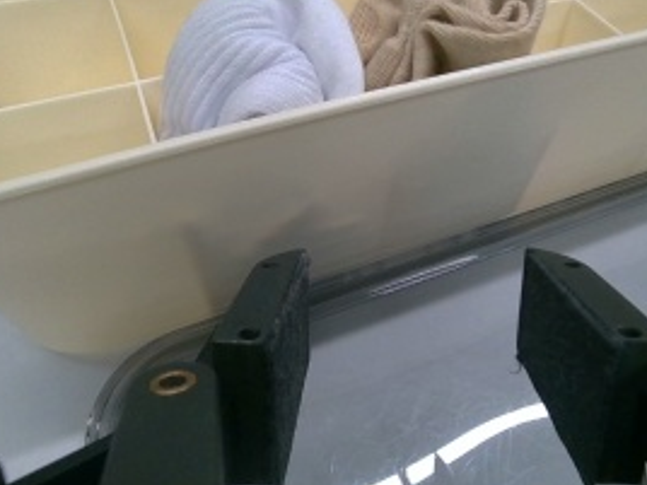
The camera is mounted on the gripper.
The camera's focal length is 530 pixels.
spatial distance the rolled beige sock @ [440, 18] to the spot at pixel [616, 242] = 110 millimetres
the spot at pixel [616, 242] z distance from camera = 191 millimetres
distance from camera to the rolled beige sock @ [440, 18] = 146 millimetres
